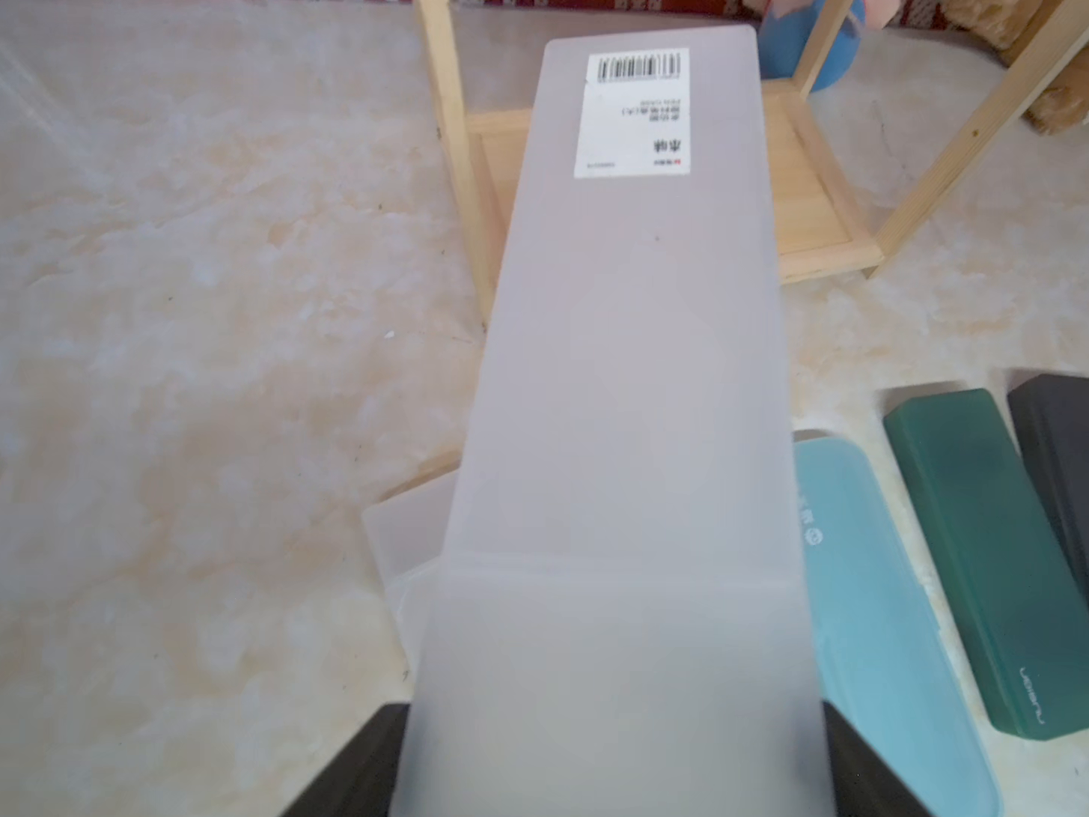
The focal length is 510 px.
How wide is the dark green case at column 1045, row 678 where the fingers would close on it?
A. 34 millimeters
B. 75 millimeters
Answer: B
